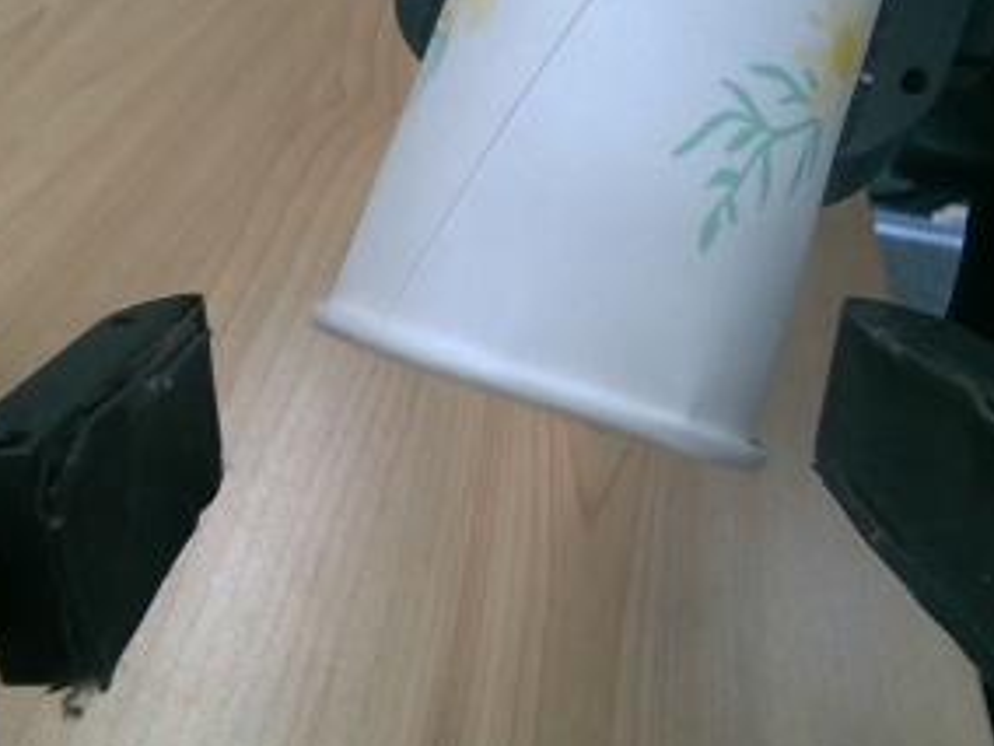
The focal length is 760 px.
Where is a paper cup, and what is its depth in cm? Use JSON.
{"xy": [572, 267], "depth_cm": 7.5}
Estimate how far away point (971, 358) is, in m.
0.075
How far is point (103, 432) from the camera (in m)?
0.066
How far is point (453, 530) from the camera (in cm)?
20.5
